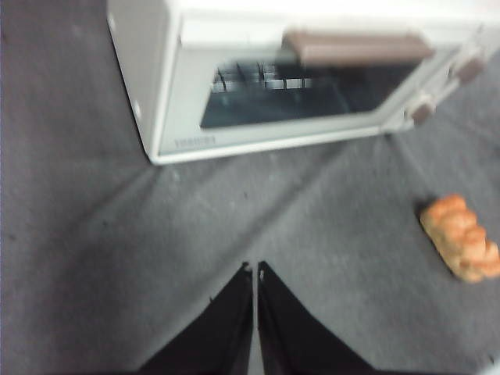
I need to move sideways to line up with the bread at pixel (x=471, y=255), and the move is 10in to the right.
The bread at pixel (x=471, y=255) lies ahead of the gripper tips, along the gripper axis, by 9in.
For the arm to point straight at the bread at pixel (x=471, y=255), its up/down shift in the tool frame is 6in down.
